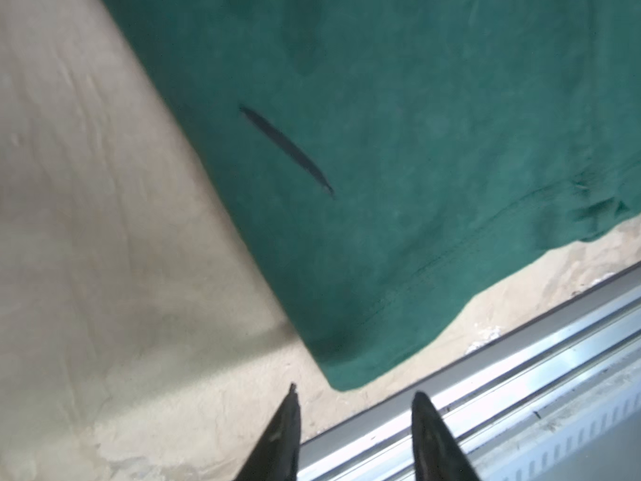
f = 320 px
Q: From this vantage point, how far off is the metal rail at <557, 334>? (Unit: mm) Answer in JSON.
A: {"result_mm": 164}
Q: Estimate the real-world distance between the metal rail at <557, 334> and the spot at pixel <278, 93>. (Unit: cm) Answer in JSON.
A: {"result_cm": 18.5}
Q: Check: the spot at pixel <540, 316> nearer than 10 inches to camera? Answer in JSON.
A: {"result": true}
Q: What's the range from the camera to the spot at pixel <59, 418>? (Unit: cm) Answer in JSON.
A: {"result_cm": 11.1}
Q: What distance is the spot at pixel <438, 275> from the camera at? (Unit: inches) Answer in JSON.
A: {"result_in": 4.5}
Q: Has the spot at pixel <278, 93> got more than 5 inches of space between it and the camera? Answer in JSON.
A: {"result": false}
